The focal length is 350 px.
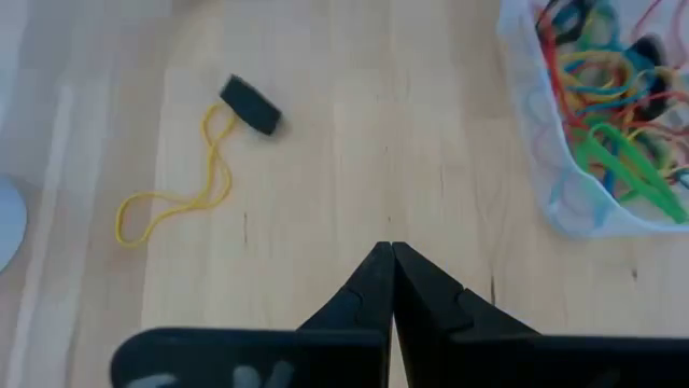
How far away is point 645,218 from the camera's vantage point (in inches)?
8.62

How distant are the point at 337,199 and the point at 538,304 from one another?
0.145 m

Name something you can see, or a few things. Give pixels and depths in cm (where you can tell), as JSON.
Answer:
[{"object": "black chunk", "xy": [250, 106], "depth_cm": 25.3}, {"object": "yellow band", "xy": [191, 205]}]

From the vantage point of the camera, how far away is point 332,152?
255mm

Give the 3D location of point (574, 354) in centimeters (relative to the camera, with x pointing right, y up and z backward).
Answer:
(2.2, -1.5, -3.4)

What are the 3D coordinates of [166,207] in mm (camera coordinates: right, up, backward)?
(-135, -7, -258)

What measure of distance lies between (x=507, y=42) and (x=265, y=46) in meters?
0.189

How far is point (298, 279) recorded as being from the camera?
23.4 cm

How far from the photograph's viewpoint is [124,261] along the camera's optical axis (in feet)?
0.821

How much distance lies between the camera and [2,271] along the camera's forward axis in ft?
0.847

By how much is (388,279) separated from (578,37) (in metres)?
0.253

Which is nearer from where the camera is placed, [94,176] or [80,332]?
[80,332]

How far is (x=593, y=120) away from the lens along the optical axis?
0.713ft

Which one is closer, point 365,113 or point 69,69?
point 365,113

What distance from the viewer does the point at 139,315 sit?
239 millimetres

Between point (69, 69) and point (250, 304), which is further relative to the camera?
point (69, 69)

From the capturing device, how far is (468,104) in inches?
10.01

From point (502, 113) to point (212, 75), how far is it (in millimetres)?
227
